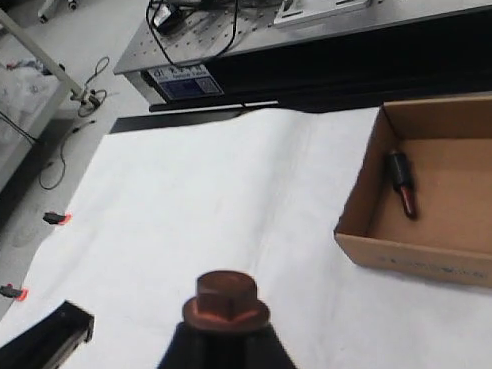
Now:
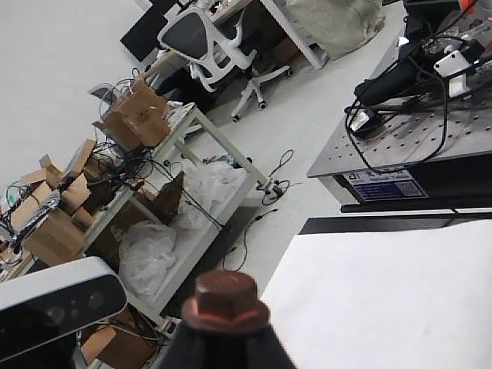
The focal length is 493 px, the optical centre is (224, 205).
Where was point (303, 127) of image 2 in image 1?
[118, 33]
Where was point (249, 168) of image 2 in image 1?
[61, 75]
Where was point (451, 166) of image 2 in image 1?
[241, 62]
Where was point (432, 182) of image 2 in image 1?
[227, 79]
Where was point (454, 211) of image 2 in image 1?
[243, 105]
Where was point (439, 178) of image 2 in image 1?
[232, 74]
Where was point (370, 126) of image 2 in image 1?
[172, 21]
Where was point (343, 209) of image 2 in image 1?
[151, 109]
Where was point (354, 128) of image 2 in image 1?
[157, 23]
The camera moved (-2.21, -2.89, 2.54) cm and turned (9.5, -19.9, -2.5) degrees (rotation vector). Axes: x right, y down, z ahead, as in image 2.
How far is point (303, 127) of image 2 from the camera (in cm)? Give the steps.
In image 1: (118, 33)
Lens distortion: small
Without the rotation = (118, 33) rotated by (-9.5, 19.9, 2.5) degrees = (298, 122)
Shift in x = 298 - 303 = -5 px, too small to triangulate
Depth ~ 274.7 cm
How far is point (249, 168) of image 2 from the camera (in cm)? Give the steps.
In image 1: (61, 75)
Lens distortion: small
Without the rotation = (61, 75) rotated by (-9.5, 19.9, 2.5) degrees = (244, 161)
Shift in y = 161 - 168 = -7 px, too small to triangulate
Depth ~ 242.0 cm
